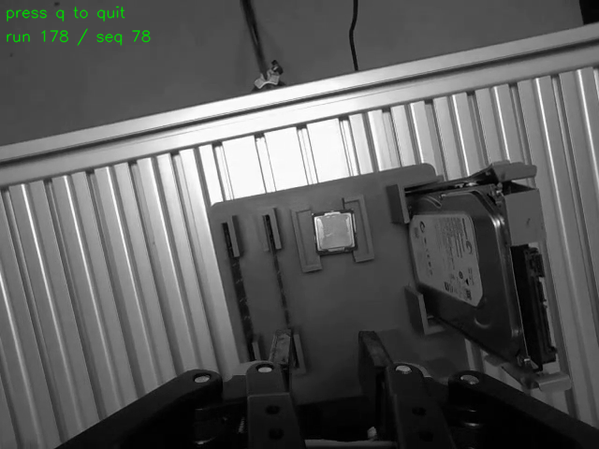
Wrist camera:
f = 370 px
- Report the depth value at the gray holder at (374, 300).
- Approx. 0.332 metres
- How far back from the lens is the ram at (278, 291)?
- Approx. 0.330 metres
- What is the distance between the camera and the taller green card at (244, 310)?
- Approx. 0.328 metres
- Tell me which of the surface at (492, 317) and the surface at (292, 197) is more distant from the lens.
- The surface at (292, 197)
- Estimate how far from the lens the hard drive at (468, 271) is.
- Approx. 0.227 metres
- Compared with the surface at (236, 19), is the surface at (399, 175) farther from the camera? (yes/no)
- No
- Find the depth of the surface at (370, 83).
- Approx. 0.332 metres
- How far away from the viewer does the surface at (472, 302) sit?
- Approx. 0.230 metres
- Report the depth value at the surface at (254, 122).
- Approx. 0.333 metres
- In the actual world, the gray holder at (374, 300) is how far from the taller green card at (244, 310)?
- Approx. 0.116 metres
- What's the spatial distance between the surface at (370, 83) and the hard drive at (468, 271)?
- Approx. 0.194 metres
